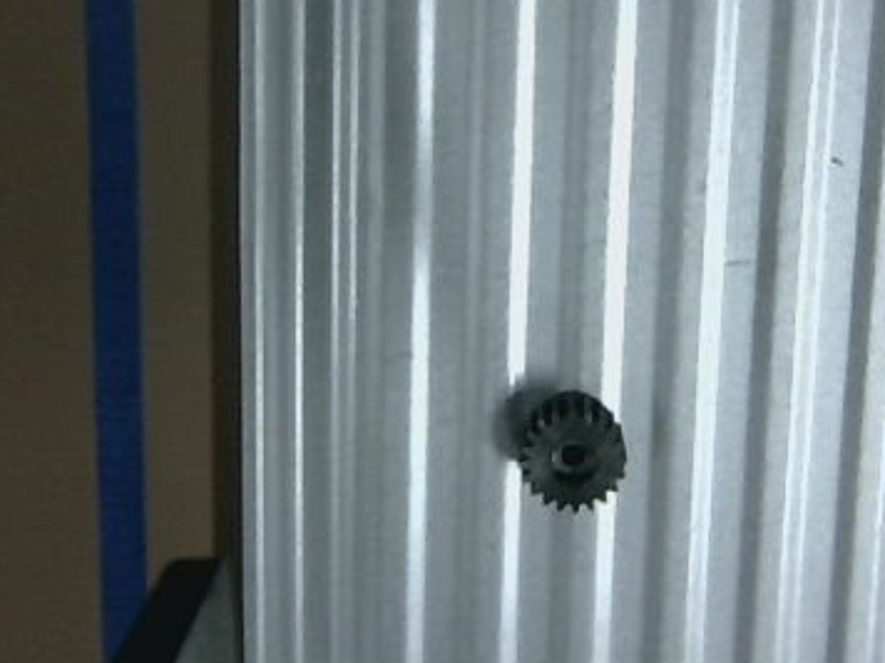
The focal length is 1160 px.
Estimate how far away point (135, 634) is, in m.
0.125
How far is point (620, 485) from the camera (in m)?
0.246
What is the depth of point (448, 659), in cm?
25.0
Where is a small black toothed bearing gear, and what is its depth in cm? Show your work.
Position in the image: (570, 450)
Opposite edges: (531, 412), (611, 491)
Span in pixels = √((611 − 531)² + (491 − 412)²) = 112 px
Real span ≈ 2.2 cm
Depth = focal length × real span / span in pixels = 1160 × 2.2 / 112 = 22.8 cm
